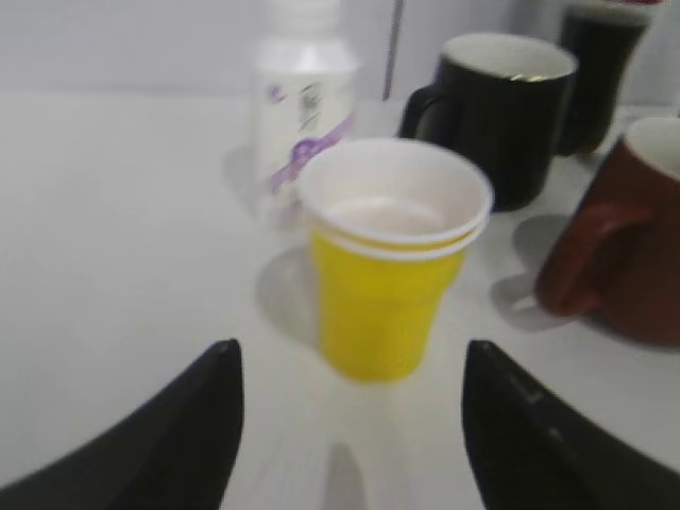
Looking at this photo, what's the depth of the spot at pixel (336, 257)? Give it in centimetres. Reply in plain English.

The distance from the camera to the spot at pixel (336, 257) is 18.4cm.

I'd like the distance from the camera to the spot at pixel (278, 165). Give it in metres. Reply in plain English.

The distance from the camera to the spot at pixel (278, 165) is 0.286m.

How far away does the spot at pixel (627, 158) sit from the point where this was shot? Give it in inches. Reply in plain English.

Relative to the camera, the spot at pixel (627, 158) sits at a depth of 9.2in.

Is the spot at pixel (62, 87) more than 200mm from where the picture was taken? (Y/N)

Y

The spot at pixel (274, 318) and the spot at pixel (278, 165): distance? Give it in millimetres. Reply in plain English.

The vector from the spot at pixel (274, 318) to the spot at pixel (278, 165) has a length of 86mm.

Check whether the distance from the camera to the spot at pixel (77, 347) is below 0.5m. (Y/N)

Y

